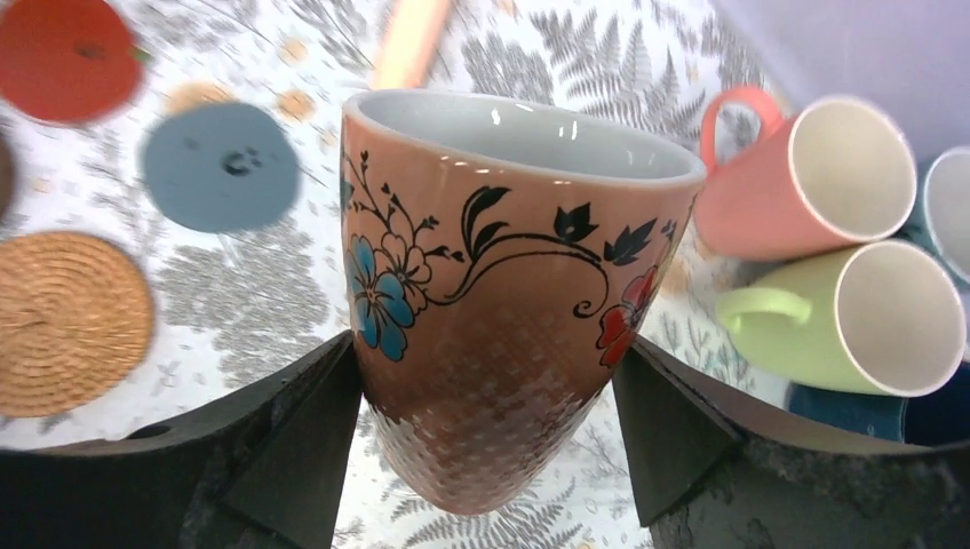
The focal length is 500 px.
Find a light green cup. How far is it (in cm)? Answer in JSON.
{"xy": [890, 328], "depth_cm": 27.2}
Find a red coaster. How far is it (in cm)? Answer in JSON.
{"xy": [69, 54], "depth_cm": 28.6}
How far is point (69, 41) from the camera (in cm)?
28.7
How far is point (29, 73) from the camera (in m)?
0.28
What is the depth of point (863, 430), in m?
0.28
